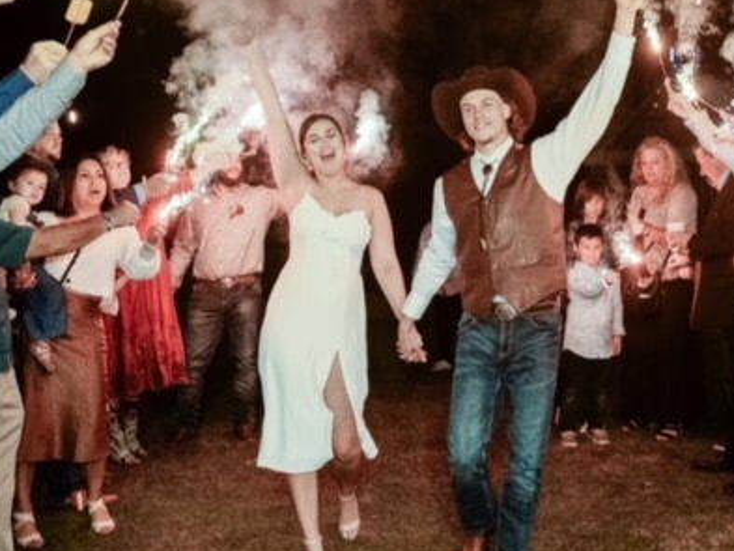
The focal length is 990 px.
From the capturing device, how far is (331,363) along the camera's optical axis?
5580mm

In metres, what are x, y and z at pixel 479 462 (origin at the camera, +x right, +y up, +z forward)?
(0.59, -0.98, 5.21)

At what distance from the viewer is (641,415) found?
355 inches

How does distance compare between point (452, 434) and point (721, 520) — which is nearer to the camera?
point (452, 434)

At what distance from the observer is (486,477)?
17.6 feet

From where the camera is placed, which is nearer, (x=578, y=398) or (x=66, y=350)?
(x=66, y=350)

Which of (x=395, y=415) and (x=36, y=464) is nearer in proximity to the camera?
(x=36, y=464)

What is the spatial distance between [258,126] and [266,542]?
18.5 ft

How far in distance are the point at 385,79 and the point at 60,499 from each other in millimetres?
12011

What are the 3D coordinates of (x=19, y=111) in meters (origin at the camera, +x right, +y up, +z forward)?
(-1.31, 0.62, 3.85)

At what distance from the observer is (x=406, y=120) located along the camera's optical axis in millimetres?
20355

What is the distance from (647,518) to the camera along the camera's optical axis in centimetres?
651

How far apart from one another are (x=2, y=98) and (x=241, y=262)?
4.16 m

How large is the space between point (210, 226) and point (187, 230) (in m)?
0.27

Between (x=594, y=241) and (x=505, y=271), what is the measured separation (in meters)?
4.03

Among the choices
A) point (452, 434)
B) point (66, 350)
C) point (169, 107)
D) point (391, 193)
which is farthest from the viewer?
point (391, 193)

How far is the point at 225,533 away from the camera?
6.50 m

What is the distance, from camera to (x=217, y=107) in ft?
40.8

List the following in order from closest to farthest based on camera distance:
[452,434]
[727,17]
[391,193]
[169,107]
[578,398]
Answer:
[452,434]
[578,398]
[727,17]
[169,107]
[391,193]

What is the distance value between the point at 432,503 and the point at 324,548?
1107mm

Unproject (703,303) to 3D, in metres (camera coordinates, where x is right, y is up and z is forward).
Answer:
(2.69, -0.23, 7.75)

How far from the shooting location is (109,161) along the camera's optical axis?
7.83 metres

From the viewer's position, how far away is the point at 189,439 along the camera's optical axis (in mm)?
8935
